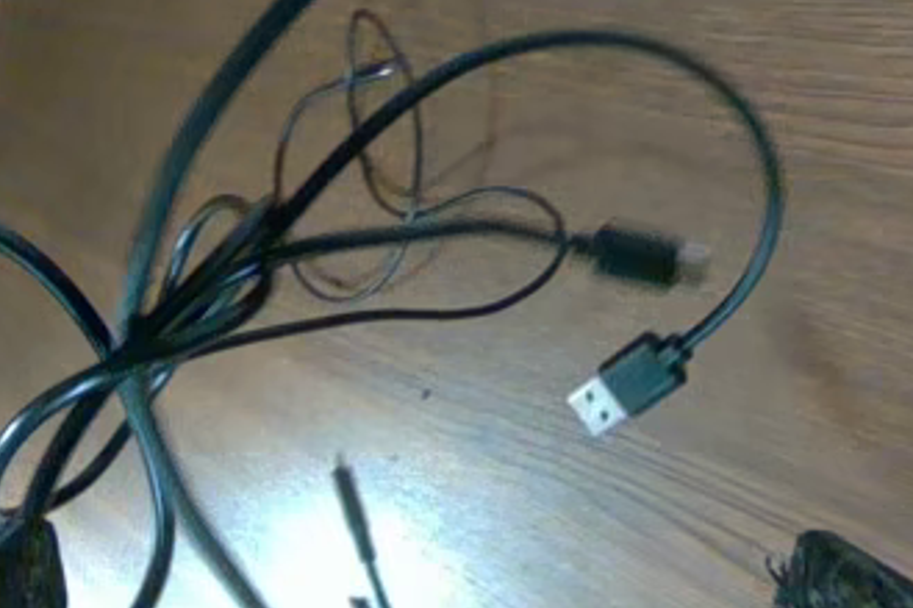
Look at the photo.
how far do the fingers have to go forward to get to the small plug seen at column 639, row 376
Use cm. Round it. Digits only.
11
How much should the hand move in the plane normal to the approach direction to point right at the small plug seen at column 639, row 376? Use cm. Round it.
right 5 and down 5
